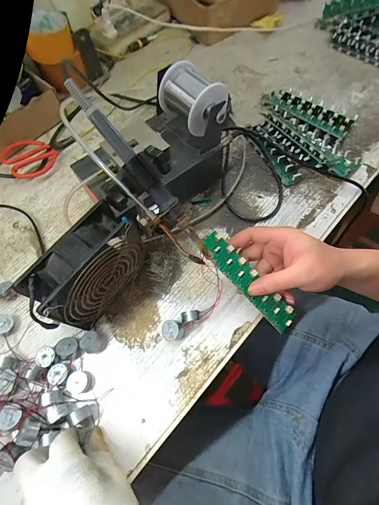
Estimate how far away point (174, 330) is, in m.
0.323
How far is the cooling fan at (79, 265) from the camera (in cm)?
30.9
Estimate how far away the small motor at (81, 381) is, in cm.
31.2
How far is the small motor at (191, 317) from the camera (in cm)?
33.3
